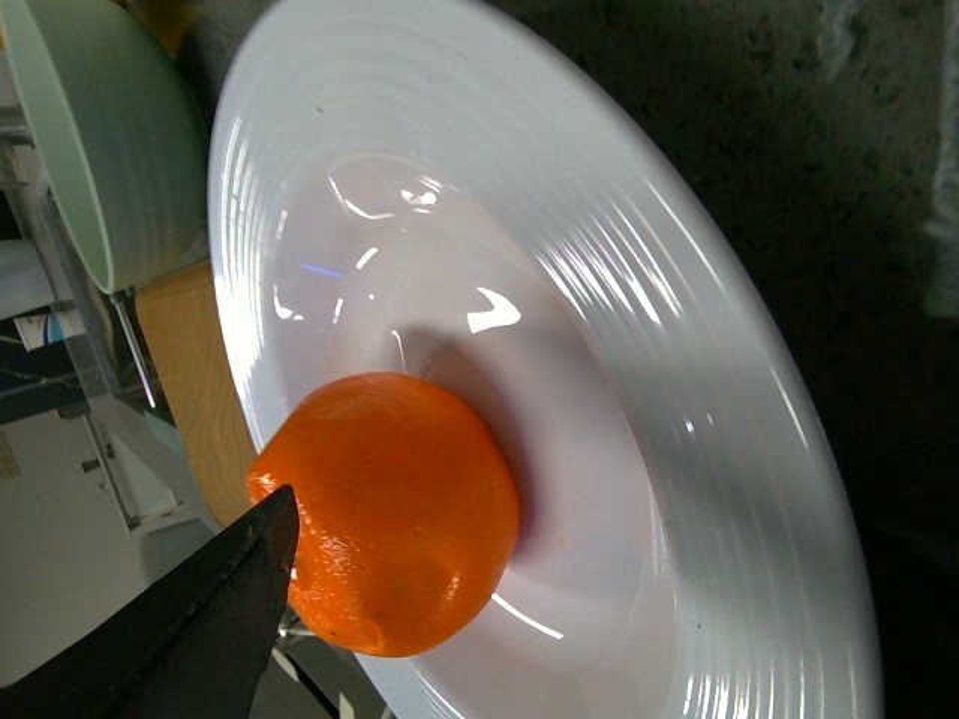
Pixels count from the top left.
Operator: Checking alignment with the plate near [438, 208]: does the arm go left or right? Reply in plain English.
Robot: Left, I think.
Operator: how far ahead along the gripper direction is the plate near [438, 208]
Use centimetres. Reply in plain English.
Robot: 5.8 centimetres in the pointing direction.
